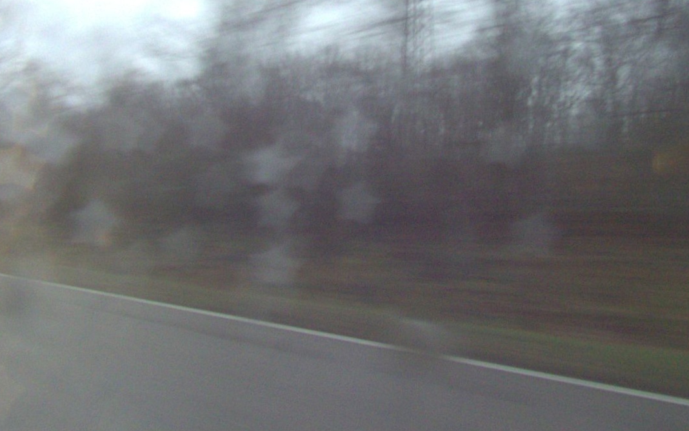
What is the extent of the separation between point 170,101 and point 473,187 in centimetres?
877

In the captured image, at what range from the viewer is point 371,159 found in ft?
37.3

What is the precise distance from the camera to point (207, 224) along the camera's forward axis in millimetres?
14455

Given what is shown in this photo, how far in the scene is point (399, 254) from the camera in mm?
10386

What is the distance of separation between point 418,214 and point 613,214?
323 cm

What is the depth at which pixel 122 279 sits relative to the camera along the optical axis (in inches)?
468

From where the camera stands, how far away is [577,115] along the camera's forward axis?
10.4 meters

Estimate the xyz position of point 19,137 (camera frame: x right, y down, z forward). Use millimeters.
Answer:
(-10677, -2482, 20556)

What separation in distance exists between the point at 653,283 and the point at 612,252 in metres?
0.80

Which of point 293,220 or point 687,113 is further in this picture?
point 293,220

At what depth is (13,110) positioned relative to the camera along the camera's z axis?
21816 mm

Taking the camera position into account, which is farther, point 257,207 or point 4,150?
point 4,150

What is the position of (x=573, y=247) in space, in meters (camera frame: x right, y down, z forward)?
(3.16, 0.41, 9.09)

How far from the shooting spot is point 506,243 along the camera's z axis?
31.5 ft

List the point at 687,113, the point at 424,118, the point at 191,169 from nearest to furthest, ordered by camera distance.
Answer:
the point at 687,113 → the point at 424,118 → the point at 191,169

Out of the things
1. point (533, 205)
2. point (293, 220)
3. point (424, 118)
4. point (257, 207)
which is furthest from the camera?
point (257, 207)

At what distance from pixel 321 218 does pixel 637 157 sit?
18.6 ft

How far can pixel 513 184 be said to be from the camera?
31.9 ft

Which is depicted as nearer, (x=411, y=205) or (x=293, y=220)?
(x=411, y=205)

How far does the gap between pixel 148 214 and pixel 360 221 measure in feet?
21.6

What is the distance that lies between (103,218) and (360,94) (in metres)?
8.68

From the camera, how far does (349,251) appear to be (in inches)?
437

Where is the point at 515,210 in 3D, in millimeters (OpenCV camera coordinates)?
(2548, -77, 9805)
